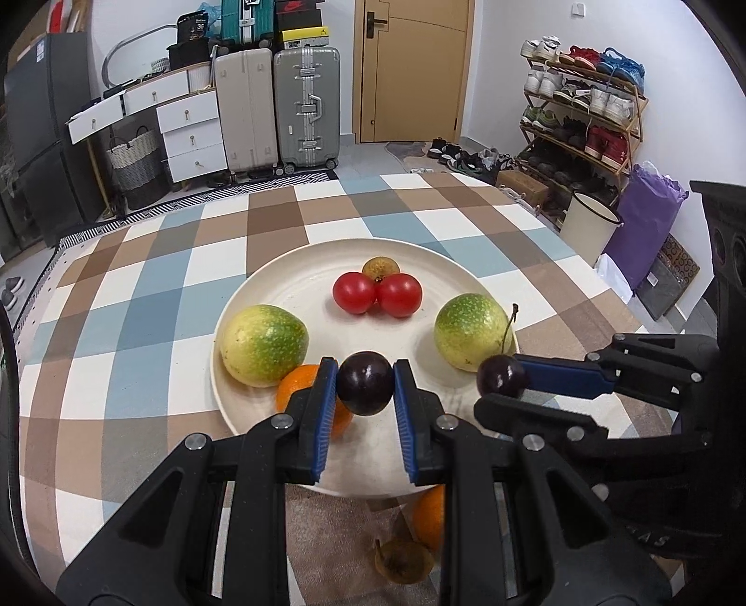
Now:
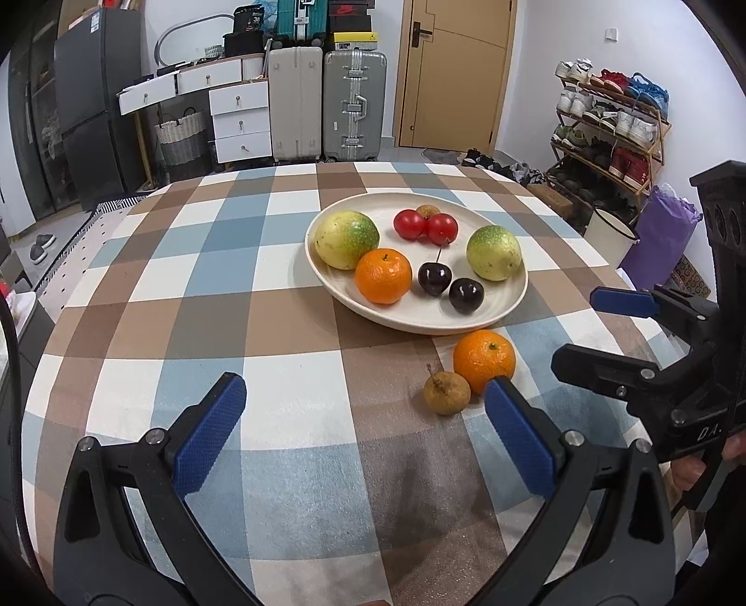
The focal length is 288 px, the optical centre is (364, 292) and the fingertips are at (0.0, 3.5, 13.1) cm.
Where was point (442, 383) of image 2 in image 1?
[395, 563]
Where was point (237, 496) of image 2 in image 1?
out of view
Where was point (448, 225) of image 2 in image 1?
[408, 291]
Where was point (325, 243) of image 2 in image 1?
[229, 365]
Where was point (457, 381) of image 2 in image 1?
[414, 560]
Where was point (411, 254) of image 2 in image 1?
[359, 338]
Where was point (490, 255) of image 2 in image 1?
[468, 349]
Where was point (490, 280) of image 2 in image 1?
[469, 371]
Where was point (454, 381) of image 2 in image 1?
[411, 560]
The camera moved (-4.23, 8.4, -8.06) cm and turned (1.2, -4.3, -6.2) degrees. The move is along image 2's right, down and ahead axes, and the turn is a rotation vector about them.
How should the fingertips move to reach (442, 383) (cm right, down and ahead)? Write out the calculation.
Same point in image 1: (395, 563)
Lens distortion: too large to triangulate
Estimated depth: about 17.3 cm
Right of the camera: about 5.0 cm
Down from the camera: about 5.8 cm
From the fingertips = (right, down, depth) - fingertips = (5.0, 5.8, 17.3) - (0.0, 3.5, 13.1) = (5.0, 2.3, 4.2) cm
Would the fingertips close on that exact spot? no
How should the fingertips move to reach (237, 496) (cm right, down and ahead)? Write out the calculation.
Same point in image 1: out of view, so can't triangulate
Estimated depth: about 13.0 cm
Right of the camera: about -7.8 cm
Down from the camera: about 12.5 cm
From the fingertips = (right, down, depth) - fingertips = (-7.8, 12.5, 13.0) - (0.0, 3.5, 13.1) = (-7.8, 9.0, -0.1) cm
Would the fingertips close on that exact spot? no
